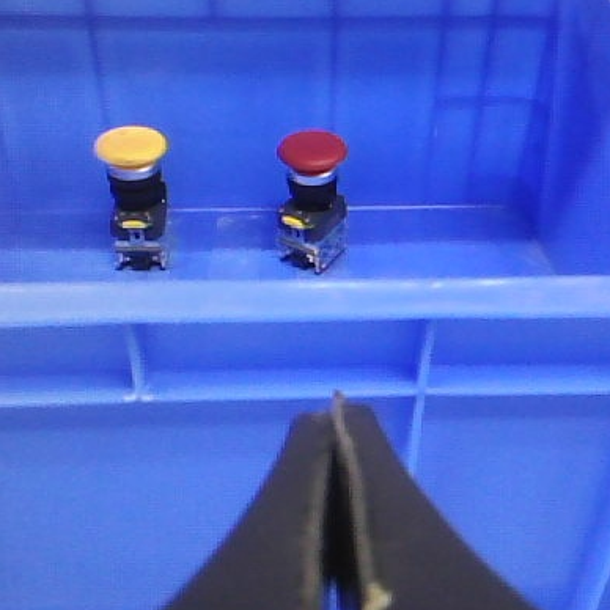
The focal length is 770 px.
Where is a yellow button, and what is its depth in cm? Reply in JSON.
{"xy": [131, 148], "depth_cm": 42.3}
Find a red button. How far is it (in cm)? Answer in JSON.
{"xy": [310, 151], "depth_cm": 42.7}
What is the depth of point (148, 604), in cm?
24.5
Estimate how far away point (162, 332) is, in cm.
18.0
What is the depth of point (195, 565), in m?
0.23
